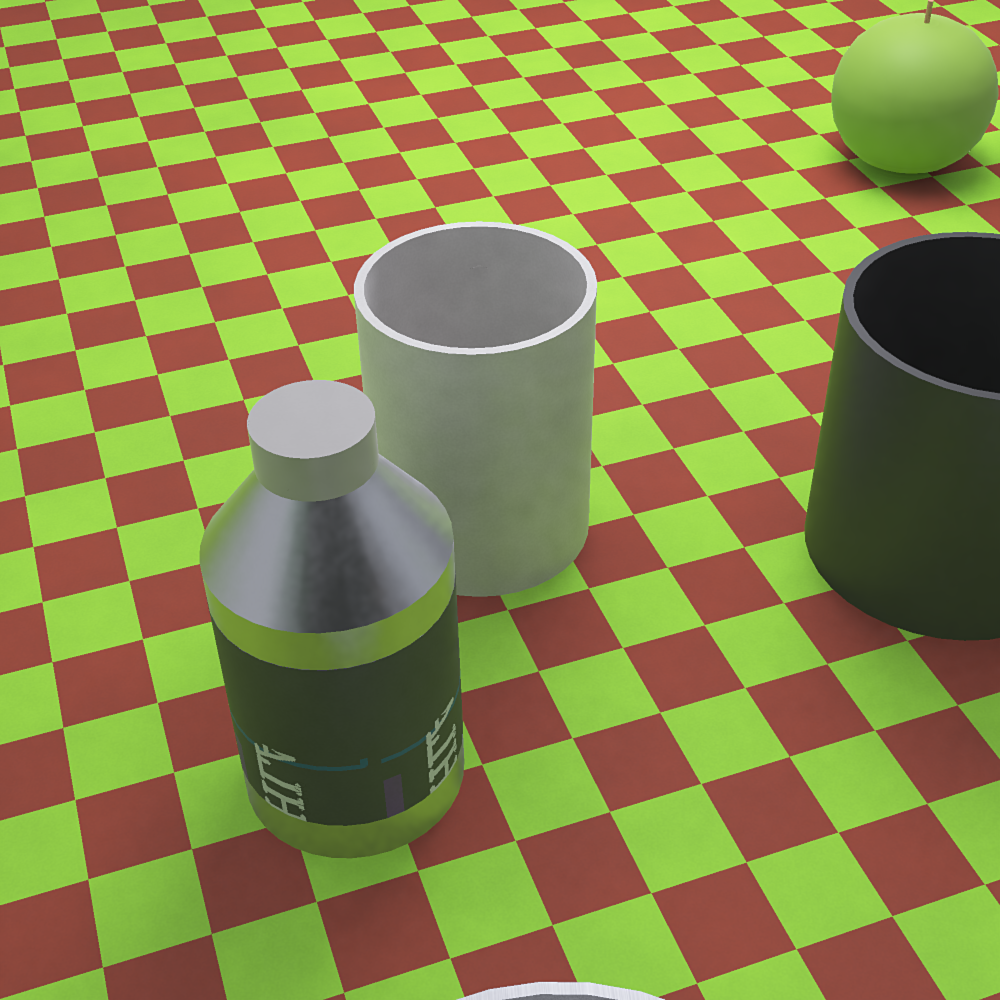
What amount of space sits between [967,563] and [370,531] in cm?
19.7

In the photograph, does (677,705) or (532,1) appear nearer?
(677,705)

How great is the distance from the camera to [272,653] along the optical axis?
1.147 feet

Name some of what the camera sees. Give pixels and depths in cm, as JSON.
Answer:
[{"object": "mug", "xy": [491, 401], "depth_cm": 42.5}]

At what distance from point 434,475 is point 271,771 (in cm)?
10.9

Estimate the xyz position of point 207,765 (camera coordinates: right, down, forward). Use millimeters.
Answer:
(-86, 78, 426)

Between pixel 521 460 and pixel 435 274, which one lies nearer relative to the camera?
pixel 521 460

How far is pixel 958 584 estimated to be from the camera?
17.49 inches

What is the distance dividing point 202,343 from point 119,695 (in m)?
0.189

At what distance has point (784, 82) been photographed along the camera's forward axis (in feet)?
2.504

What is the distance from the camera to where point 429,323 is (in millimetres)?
486

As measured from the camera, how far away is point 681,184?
0.683 m

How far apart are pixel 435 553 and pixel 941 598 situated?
0.590 ft

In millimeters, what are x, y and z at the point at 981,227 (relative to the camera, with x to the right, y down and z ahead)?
(216, -122, 649)

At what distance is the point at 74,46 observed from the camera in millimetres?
811

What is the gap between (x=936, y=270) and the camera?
471mm

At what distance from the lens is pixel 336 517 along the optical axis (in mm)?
340

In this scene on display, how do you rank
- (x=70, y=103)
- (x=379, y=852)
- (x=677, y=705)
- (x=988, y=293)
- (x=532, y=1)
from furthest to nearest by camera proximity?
(x=532, y=1) > (x=70, y=103) > (x=988, y=293) > (x=677, y=705) > (x=379, y=852)
